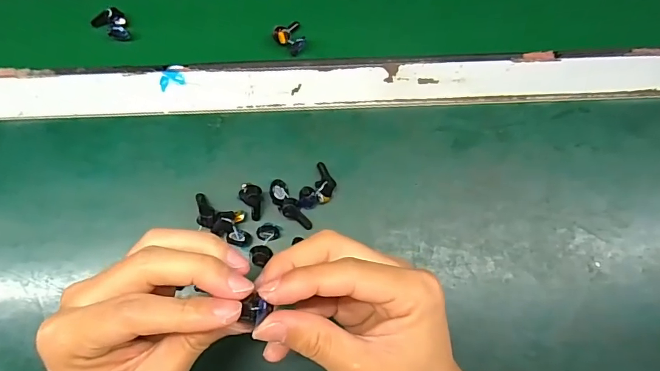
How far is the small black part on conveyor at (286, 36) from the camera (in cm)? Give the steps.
Edges: (284, 26), (295, 56)
Actual size ≈ 2.9 cm
Apparent size = √((295 - 284)² + (56 - 26)²) = 32 px
Focal length ≈ 430 px
Distance = focal length · actual size / apparent size = 430 · 2.9 / 32 = 39.0 cm
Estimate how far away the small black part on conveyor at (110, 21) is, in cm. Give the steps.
Edges: (95, 16), (131, 38)
Actual size ≈ 3.8 cm
Apparent size = √((131 - 95)² + (38 - 16)²) = 42 px
Distance = focal length · actual size / apparent size = 430 · 3.8 / 42 = 38.9 cm
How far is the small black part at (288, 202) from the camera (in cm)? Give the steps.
Edges: (271, 181), (308, 230)
Actual size ≈ 4.8 cm
Apparent size = √((308 - 271)² + (230 - 181)²) = 61 px
Distance = focal length · actual size / apparent size = 430 · 4.8 / 61 = 33.8 cm
